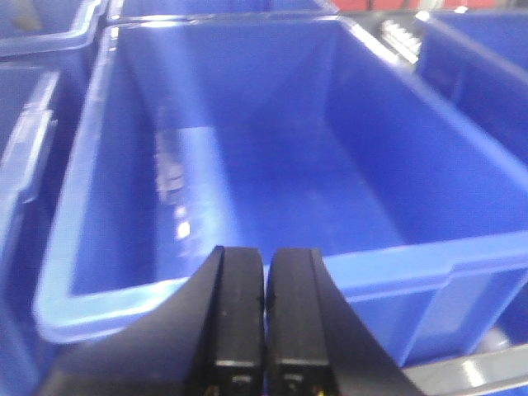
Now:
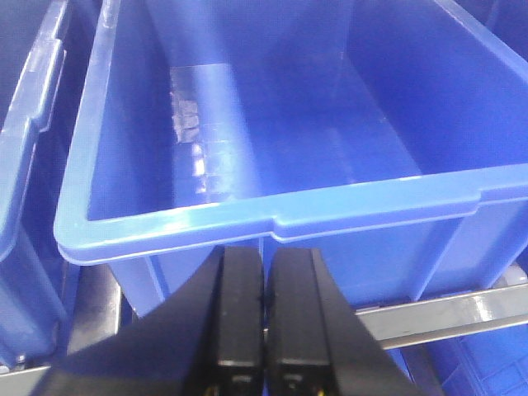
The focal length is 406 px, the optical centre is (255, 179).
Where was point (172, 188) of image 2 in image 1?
[153, 251]
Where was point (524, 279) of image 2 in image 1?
[503, 344]
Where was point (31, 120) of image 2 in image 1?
[18, 191]
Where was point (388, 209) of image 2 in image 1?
[366, 283]
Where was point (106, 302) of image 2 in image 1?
hidden
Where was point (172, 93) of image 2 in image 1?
[157, 155]
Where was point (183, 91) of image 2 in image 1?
[168, 153]
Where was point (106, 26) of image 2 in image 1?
[96, 99]
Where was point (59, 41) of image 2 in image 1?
[50, 112]
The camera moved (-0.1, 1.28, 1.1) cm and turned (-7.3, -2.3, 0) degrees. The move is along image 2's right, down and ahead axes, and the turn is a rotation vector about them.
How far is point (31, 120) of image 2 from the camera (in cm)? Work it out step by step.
Match in image 1: (18, 191)
Lens distortion: small
With the camera's turn undone = (18, 191) rotated by (7.3, 2.3, 0) degrees = (38, 139)
Parallax in y = 139 - 120 = 19 px
Pixels from centre = 139 - 179 = -40 px
Depth = (focal length · move down - pixels from centre · move ahead) / parallax = (406 · 1.28 - (-40) · 1.1) / 19 = (519.68 - (-44)) / 19 = 563.68 / 19 = 29.7 cm
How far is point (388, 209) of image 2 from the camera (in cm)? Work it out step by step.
Match in image 1: (366, 283)
Lens distortion: small
With the camera's turn undone = (366, 283) rotated by (7.3, 2.3, 0) degrees = (381, 230)
Parallax in y = 230 - 209 = 21 px
Pixels from centre = 230 - 179 = 51 px
Depth = (focal length · move down - pixels from centre · move ahead) / parallax = (406 · 1.28 - 51 · 1.1) / 21 = (519.68 - 56.1) / 21 = 463.58 / 21 = 22.1 cm
